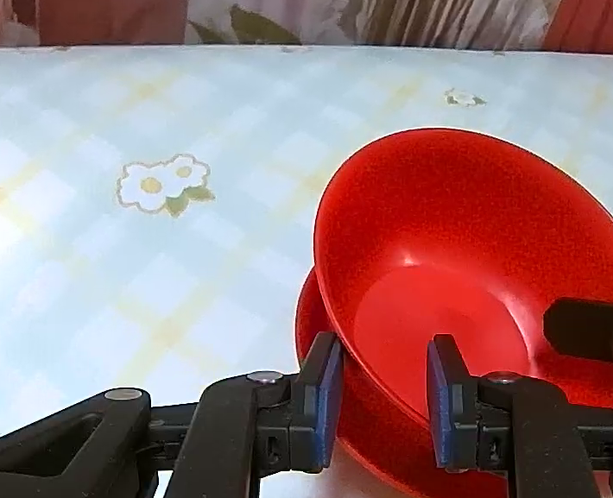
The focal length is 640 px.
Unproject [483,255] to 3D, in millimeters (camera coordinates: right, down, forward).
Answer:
(62, 3, 222)

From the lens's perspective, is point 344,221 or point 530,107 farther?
point 530,107

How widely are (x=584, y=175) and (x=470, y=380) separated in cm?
28.7

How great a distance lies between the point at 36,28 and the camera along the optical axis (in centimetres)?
42.8

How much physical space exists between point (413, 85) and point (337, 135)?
78 mm

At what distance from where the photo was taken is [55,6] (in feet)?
1.370

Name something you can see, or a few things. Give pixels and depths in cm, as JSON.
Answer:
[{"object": "red plate", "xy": [384, 441], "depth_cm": 15.5}, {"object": "red bowl", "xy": [462, 234], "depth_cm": 22.1}]

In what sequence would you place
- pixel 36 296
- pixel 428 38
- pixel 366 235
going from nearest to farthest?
pixel 366 235 → pixel 36 296 → pixel 428 38

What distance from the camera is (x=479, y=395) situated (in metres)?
0.110

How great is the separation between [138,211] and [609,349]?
0.679ft

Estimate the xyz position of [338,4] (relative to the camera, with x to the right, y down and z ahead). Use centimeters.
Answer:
(2.1, -18.1, 45.6)

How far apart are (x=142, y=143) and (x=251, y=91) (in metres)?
0.077

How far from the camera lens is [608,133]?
1.298ft

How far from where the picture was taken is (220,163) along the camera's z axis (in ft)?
1.042

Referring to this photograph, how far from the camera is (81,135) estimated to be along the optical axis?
1.026 ft

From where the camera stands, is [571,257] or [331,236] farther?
[571,257]

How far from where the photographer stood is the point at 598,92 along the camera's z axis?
0.430 metres

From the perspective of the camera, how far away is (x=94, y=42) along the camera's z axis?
448mm
